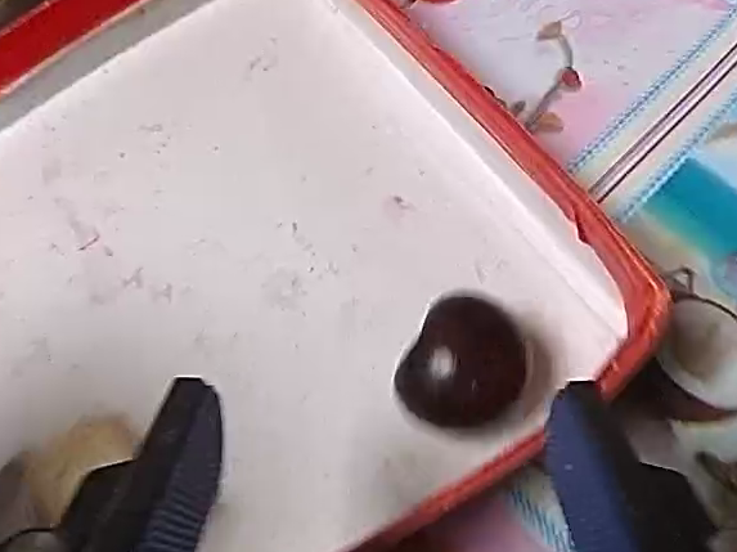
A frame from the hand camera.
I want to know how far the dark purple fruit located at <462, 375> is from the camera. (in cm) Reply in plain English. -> From the viewpoint of this photo, the dark purple fruit located at <462, 375> is 15.3 cm away.
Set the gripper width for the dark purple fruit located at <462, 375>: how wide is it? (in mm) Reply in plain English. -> The real width of the dark purple fruit located at <462, 375> is roughly 24 mm.
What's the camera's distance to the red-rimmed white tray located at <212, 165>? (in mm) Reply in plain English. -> Measured from the camera, the red-rimmed white tray located at <212, 165> is 228 mm away.
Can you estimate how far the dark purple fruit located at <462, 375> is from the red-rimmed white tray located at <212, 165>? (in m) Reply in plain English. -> The real-world distance between the red-rimmed white tray located at <212, 165> and the dark purple fruit located at <462, 375> is approximately 0.109 m.
